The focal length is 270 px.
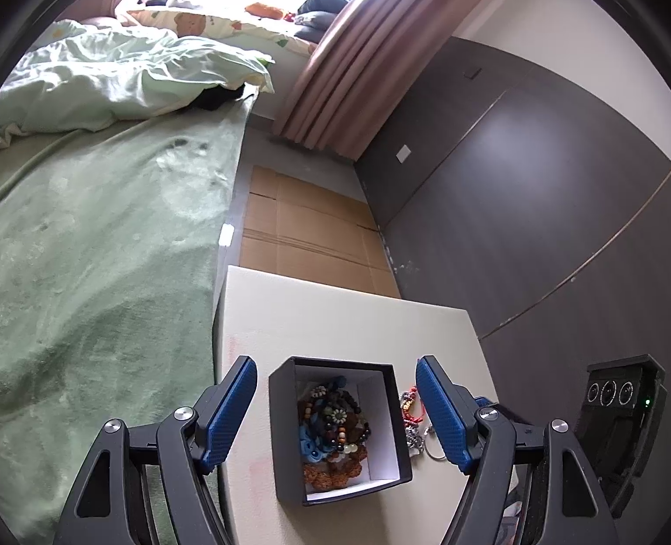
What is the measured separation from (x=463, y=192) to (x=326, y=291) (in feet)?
2.81

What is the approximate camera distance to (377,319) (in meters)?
0.35

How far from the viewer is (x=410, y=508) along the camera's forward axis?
0.20 meters

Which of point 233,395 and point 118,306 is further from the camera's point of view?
point 118,306

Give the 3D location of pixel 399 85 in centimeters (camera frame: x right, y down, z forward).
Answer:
(37.2, -110.4, 126.8)

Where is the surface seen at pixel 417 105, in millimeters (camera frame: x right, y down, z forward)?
(456, -942, 1242)

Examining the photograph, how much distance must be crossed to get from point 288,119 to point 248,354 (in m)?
1.49

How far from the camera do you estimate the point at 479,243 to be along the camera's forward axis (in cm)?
84.2

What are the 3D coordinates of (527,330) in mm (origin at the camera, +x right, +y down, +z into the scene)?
(561, 161, 625)

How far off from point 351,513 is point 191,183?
0.45m

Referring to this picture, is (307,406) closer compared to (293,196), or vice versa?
(307,406)

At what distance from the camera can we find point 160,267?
0.757ft

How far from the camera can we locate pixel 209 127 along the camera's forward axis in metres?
0.44

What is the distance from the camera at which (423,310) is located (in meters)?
0.41

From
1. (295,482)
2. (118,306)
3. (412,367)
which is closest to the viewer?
(295,482)

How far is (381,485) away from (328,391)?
3.85 inches

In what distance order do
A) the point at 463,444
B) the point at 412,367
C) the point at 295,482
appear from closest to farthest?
the point at 463,444 → the point at 295,482 → the point at 412,367

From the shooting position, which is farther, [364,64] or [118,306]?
[364,64]

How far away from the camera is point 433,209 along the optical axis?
3.483 ft

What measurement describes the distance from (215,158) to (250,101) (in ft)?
1.39

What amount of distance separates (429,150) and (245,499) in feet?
4.41

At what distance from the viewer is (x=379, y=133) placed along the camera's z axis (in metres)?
1.52

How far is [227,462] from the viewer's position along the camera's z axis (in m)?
0.16
